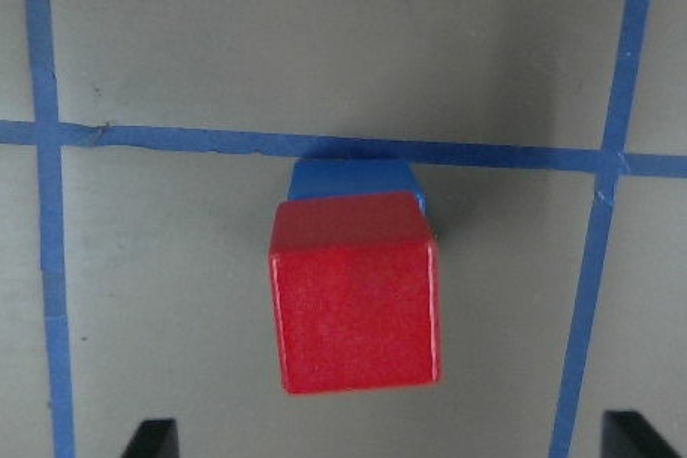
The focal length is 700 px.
Before grasping the red block seen at (352, 258), what lateral and vertical alignment move is needed? left: 0.007 m, up: 0.033 m
How much more must the gripper move forward for its fingers to be level with the blue block seen at (319, 178)? 0.111 m
For alignment with the blue block seen at (319, 178), would you move the gripper left or right? left
